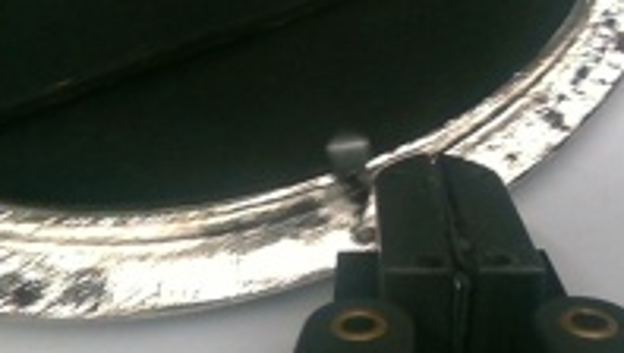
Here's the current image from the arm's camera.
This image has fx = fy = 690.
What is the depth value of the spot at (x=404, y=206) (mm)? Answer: 83 millimetres
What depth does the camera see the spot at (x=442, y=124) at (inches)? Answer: 4.0 inches
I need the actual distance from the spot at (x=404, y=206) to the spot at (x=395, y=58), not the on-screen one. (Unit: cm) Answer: 3.6 centimetres
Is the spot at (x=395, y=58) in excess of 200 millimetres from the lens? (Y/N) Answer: N
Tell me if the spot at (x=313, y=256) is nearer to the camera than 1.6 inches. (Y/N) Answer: N
